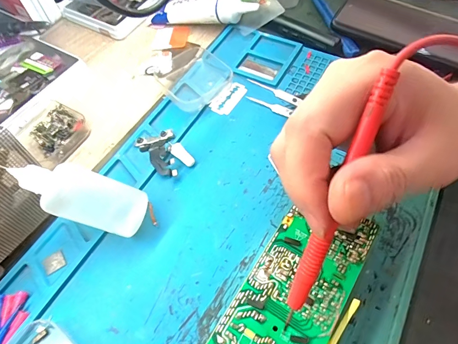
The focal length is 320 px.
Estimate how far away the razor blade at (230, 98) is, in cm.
31.3
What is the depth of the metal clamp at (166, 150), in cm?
27.8
